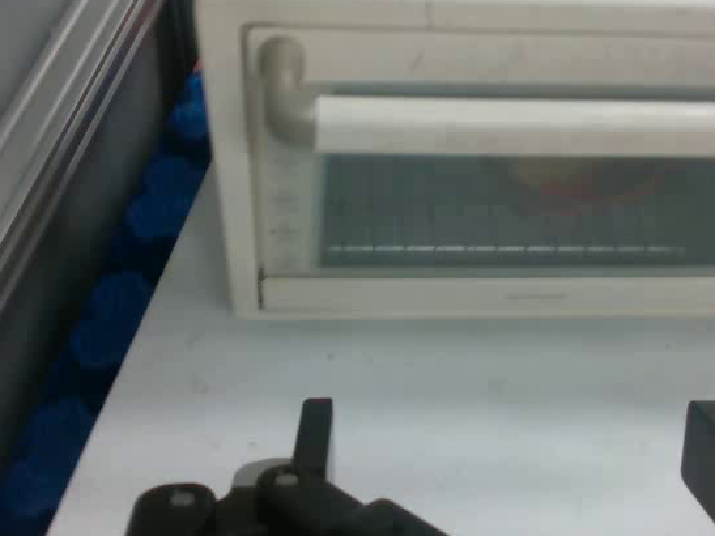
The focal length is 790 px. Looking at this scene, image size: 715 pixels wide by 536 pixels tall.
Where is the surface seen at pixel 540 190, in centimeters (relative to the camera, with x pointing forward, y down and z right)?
(51.1, -5.0, 11.8)

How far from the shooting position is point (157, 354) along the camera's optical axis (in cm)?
58.1

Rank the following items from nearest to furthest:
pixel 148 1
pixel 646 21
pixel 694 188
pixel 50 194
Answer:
1. pixel 646 21
2. pixel 694 188
3. pixel 50 194
4. pixel 148 1

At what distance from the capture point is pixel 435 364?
0.588 metres

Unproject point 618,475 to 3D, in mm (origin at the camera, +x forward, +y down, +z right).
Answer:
(553, 146, 183)

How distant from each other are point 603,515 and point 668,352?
0.470ft

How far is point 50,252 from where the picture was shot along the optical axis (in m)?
0.748

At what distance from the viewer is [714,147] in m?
0.350

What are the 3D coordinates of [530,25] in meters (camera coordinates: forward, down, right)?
(0.353, -0.108, 0.077)

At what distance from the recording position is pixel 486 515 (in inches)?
20.97

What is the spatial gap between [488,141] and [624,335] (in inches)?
12.94

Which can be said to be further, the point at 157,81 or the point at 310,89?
the point at 157,81

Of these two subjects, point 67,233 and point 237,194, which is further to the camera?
point 67,233

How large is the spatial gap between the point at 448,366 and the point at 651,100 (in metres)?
0.262

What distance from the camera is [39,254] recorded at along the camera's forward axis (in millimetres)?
723

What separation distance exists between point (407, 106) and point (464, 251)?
9.19 inches

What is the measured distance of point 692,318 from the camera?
622 mm

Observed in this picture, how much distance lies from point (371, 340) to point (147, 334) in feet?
0.547

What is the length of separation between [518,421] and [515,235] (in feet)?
0.445

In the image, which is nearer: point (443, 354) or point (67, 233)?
point (443, 354)

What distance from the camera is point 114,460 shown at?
53.9 cm

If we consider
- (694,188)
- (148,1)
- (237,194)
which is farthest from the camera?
(148,1)

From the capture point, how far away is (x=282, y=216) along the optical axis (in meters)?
0.483
